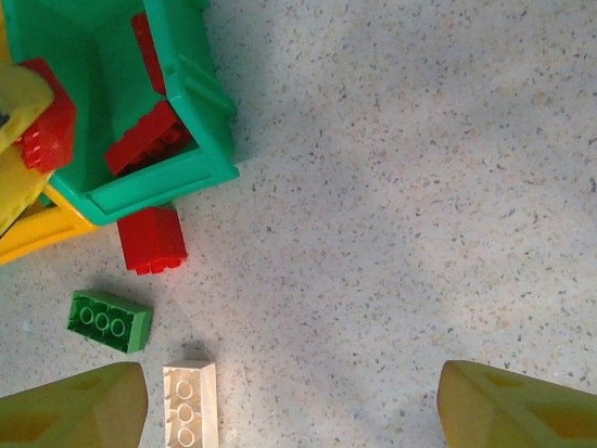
Between the green oblong brick at (110, 319) and the loose red brick at (154, 237), the object the gripper's fingertips would have to travel farther to reach is the green oblong brick.
Toward the green oblong brick at (110, 319), the cream oblong brick at (190, 412) needs a camera-frame move of 67 mm left, 57 mm up and 30 mm forward.
